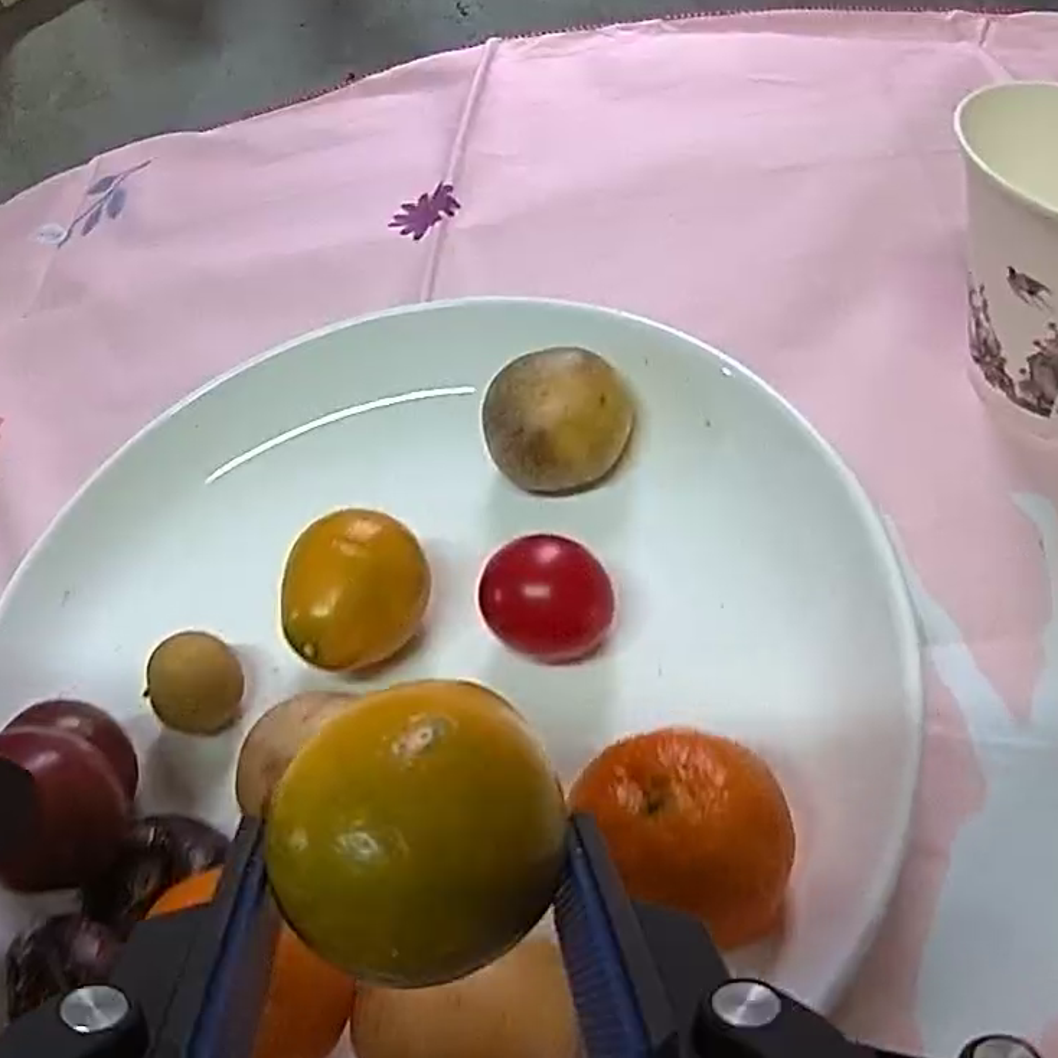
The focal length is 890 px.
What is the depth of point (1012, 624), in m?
0.185
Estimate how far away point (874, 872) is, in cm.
14.4
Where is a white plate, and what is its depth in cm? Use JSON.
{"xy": [767, 627], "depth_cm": 20.3}
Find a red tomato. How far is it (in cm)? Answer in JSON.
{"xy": [544, 594], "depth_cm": 20.5}
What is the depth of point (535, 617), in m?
0.206
